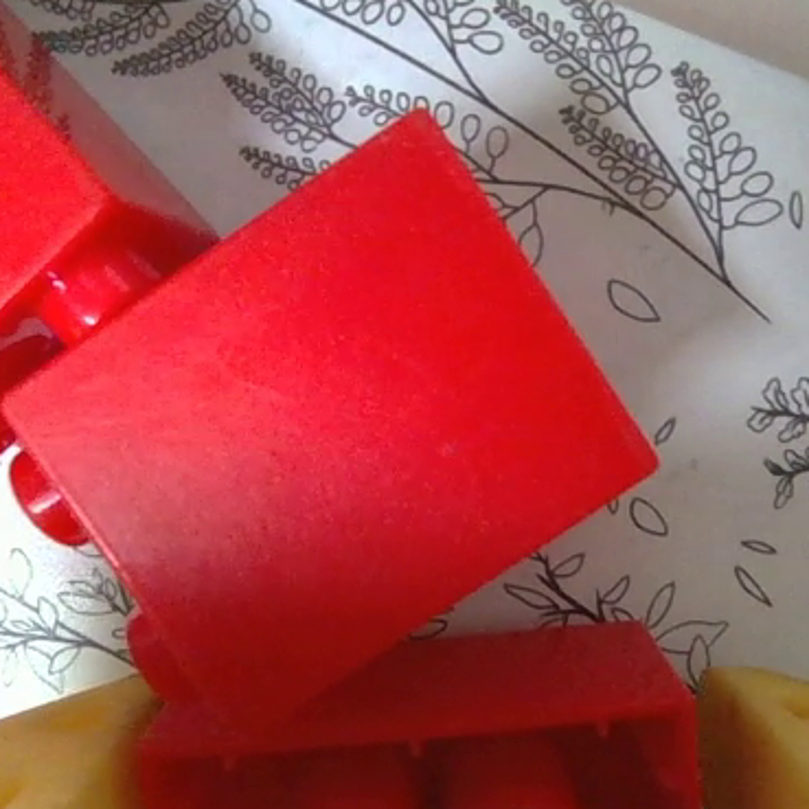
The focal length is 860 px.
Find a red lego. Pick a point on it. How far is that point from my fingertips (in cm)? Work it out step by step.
Where the fingertips would meet: pixel (444, 711), depth ≈ 9.3 cm
Red lego: pixel (487, 770), depth ≈ 7.8 cm
Forward = object depth - fingertip depth = 7.8 - 9.3 = -1.5 cm
Right of the fingertips ≈ 0.4 cm
Down from the fingertips ≈ 0.0 cm
Distance = √(forward² + right² + down²) = √((-1.5)² + 0.4² + 0.0²) = 1.6 cm
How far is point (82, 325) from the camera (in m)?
0.066
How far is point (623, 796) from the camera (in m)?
0.080
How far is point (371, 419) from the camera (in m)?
0.062
